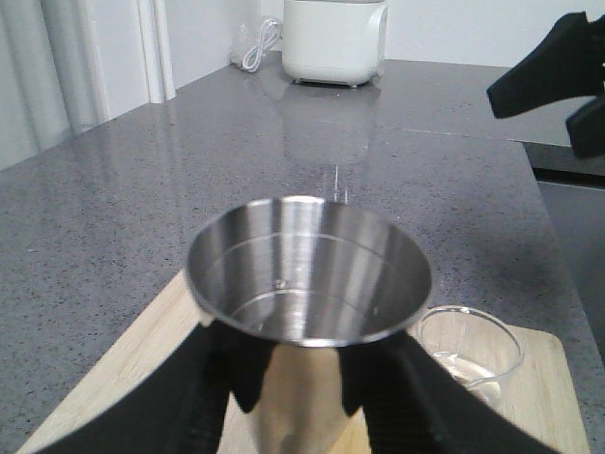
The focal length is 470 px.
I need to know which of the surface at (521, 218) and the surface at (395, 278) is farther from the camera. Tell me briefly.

the surface at (521, 218)

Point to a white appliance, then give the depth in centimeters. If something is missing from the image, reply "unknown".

(335, 36), 93 cm

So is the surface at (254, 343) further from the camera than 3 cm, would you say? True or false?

True.

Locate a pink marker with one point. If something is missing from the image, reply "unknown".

unknown

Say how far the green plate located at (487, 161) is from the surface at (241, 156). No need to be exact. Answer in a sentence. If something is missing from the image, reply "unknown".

unknown

